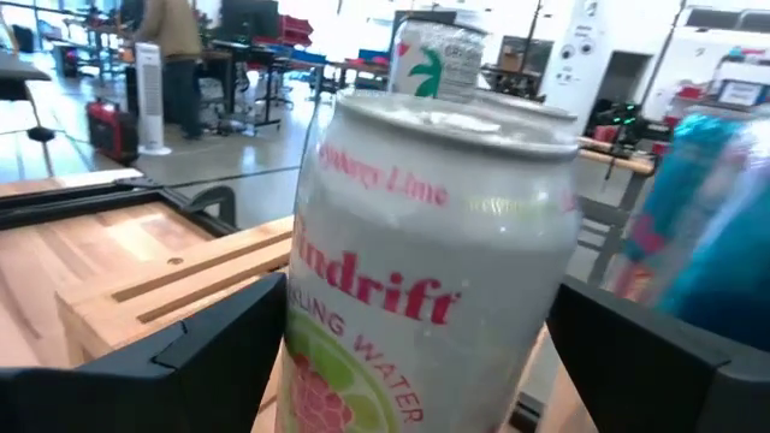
<question>From the tips of the fingers, how far is it to the white can at (326, 362)? [cm] A rough figure will do. Digits only.</question>
<answer>4</answer>
